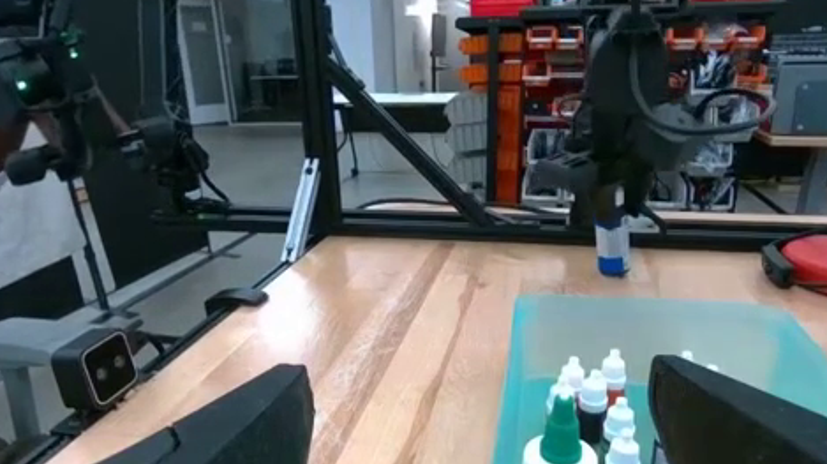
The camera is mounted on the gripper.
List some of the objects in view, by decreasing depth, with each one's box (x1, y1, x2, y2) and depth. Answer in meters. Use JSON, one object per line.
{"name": "orange storage bin", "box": [525, 25, 559, 49], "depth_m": 2.113}
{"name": "orange storage bin", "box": [734, 25, 767, 49], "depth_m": 1.834}
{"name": "small white bottle", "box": [601, 349, 626, 406], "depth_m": 0.371}
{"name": "small white bottle", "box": [559, 356, 585, 397], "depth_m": 0.365}
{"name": "small white bottle", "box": [601, 397, 637, 455], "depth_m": 0.321}

